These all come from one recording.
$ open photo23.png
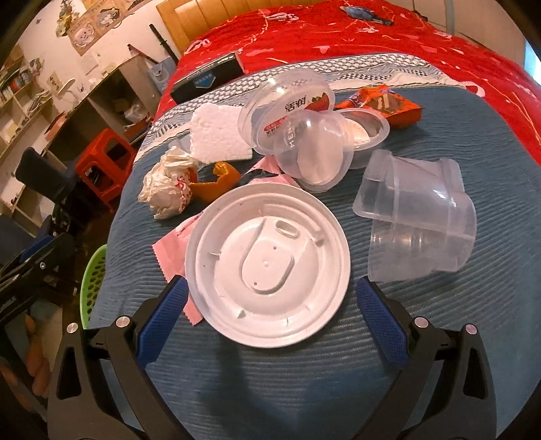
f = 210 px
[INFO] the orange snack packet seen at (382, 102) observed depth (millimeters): 177
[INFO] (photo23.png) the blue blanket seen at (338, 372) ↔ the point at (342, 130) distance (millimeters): 160
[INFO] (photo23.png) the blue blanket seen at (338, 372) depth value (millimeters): 93
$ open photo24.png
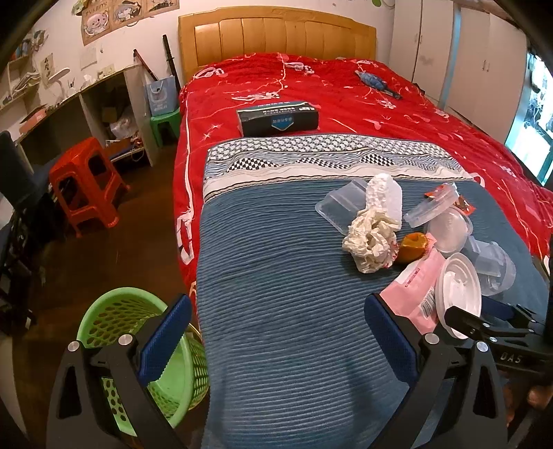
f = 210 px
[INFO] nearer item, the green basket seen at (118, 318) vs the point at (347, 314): point at (347, 314)
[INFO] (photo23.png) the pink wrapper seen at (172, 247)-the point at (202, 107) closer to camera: pink wrapper seen at (172, 247)
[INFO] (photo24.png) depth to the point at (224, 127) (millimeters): 488
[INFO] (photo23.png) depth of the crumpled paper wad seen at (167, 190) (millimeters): 165
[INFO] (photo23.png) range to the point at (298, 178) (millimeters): 169
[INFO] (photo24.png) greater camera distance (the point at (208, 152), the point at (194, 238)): point at (208, 152)
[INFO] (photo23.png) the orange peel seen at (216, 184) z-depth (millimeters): 156
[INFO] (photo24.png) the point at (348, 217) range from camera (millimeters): 241
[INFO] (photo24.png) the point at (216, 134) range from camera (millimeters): 467
